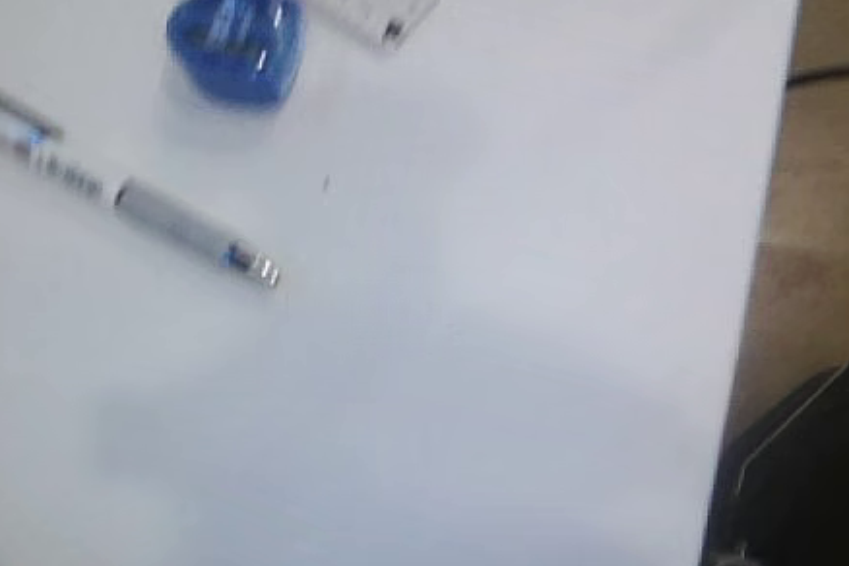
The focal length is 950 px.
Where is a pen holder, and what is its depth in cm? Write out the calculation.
Position in the image: (235, 41)
Edge pixels: (171, 49), (299, 49)
Apparent span = 299 - 171 = 128 px
Physical span ≈ 3.9 cm
Distance from the camera = focal length × physical span / apparent span = 950 × 3.9 / 128 = 28.9 cm
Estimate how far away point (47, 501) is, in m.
0.271
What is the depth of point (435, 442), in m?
0.268
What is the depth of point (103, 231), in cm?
29.6
